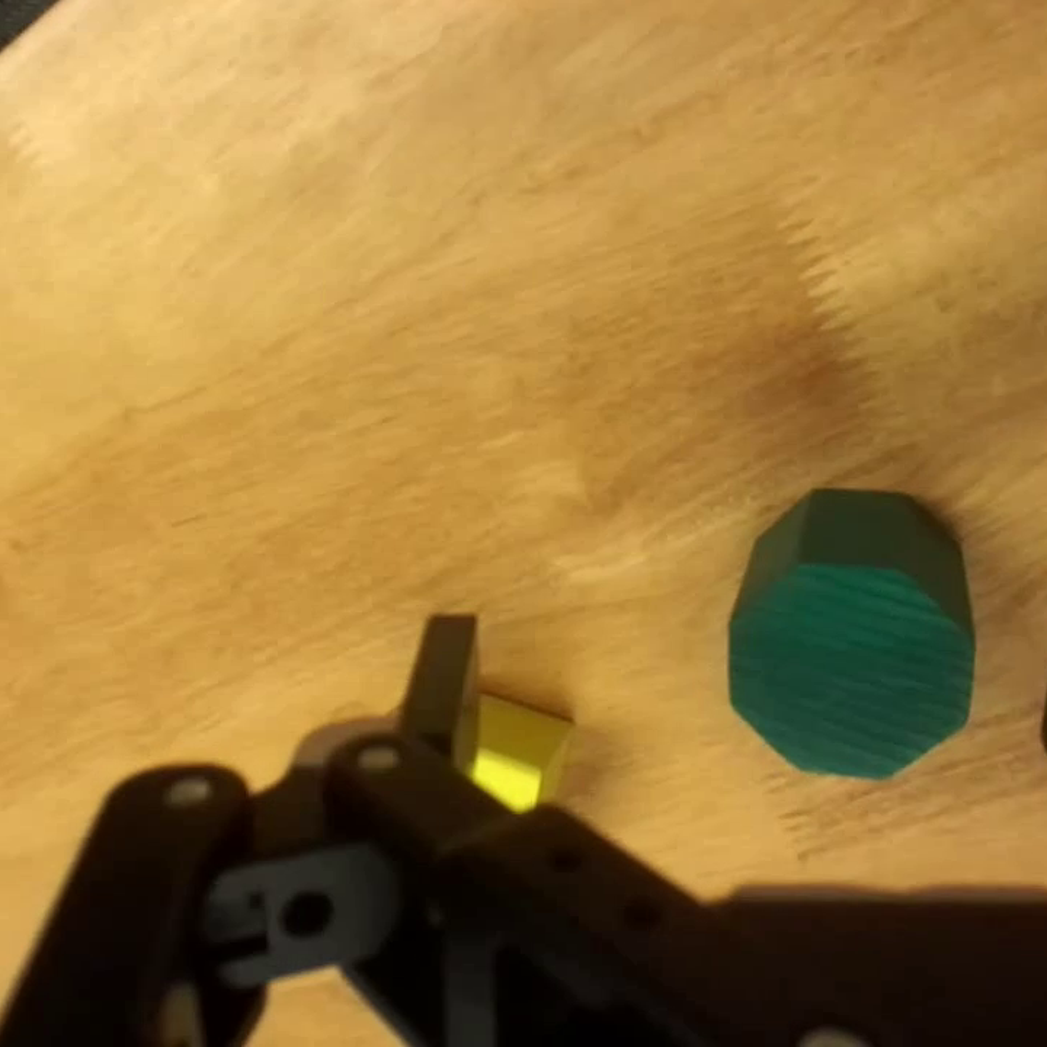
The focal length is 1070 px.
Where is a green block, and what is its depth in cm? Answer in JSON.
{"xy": [851, 669], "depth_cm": 16.6}
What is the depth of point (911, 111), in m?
0.17
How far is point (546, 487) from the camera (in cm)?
21.5
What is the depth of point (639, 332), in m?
0.20
